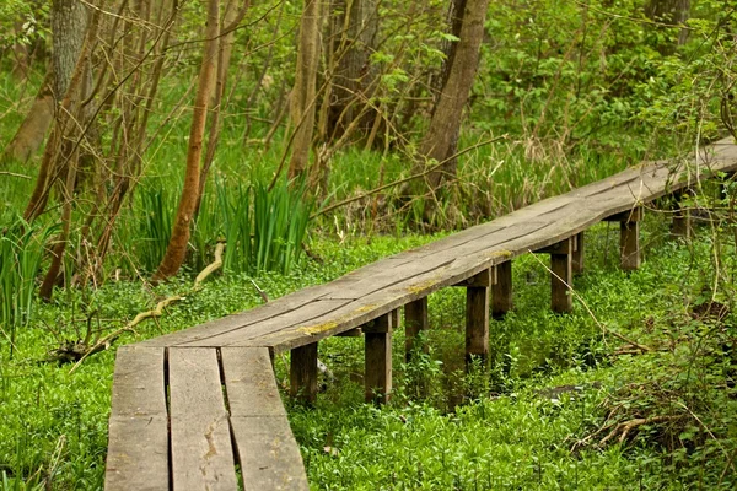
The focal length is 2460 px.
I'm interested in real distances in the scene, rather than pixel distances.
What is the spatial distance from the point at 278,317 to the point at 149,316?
2.83 meters

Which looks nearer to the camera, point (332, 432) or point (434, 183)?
point (332, 432)

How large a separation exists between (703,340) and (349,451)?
5.16 feet

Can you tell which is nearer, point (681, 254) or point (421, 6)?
point (681, 254)

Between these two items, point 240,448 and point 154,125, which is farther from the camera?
point 154,125

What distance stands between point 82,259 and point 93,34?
205 cm

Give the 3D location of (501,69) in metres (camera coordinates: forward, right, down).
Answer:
(27.67, 1.50, -1.98)

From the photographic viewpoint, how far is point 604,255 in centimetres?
1870

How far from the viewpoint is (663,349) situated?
11312mm

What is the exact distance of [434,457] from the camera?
9.87 m

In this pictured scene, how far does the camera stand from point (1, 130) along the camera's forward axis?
25.6 m

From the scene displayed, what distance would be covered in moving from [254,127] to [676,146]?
1875cm

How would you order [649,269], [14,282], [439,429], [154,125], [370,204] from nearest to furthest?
[439,429], [14,282], [649,269], [370,204], [154,125]

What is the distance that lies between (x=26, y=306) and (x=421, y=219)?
25.4ft

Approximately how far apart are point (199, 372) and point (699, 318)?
1934 millimetres

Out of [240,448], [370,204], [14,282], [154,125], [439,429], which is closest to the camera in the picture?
[240,448]

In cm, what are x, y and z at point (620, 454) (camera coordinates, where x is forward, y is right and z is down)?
(995, 102, 85)

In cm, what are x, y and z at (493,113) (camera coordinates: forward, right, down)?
(2858, 145, -153)

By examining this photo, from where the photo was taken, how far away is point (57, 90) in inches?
669

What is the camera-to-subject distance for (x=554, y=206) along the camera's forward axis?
58.6 ft

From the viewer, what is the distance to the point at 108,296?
1514 centimetres

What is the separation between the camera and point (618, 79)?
25.6 m

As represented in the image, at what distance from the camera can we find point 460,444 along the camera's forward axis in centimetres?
1020
